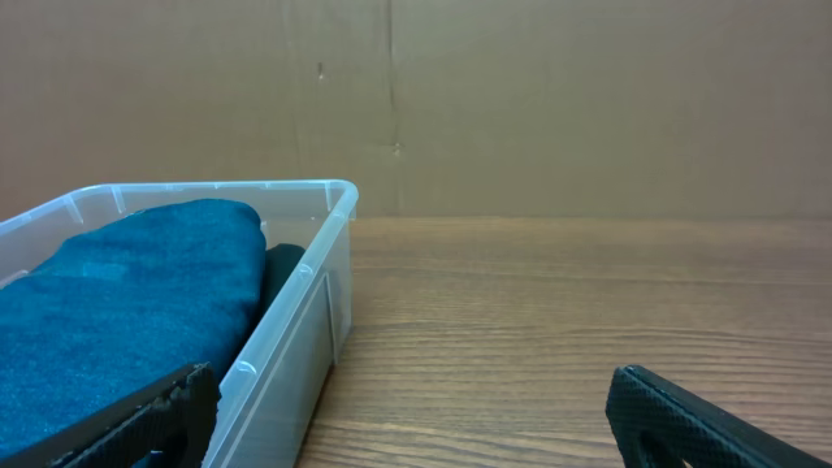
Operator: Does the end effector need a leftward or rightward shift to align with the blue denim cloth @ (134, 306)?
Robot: Left
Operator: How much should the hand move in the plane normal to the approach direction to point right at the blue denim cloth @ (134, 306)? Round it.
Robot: 17 cm left / 7 cm down
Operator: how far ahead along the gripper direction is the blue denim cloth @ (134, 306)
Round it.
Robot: 14 cm
